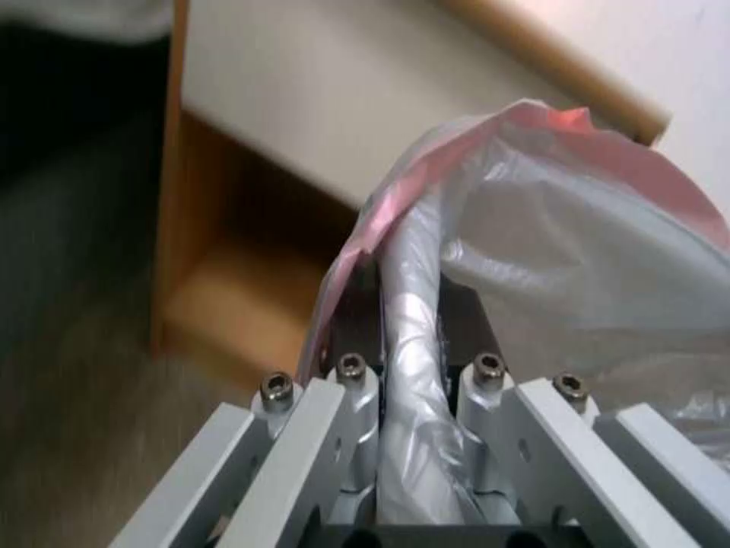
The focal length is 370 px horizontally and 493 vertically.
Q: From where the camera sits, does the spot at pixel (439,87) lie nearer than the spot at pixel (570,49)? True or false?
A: False
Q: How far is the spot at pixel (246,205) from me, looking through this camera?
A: From the lens, the spot at pixel (246,205) is about 24.5 in away.
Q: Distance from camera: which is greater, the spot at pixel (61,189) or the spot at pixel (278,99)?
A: Looking at the spot at pixel (61,189) and the spot at pixel (278,99), the one further back is the spot at pixel (61,189).
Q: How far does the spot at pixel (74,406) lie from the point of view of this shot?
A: The estimated depth of the spot at pixel (74,406) from the camera is 16.2 in.
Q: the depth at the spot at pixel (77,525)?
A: The spot at pixel (77,525) is at a depth of 14.0 in.
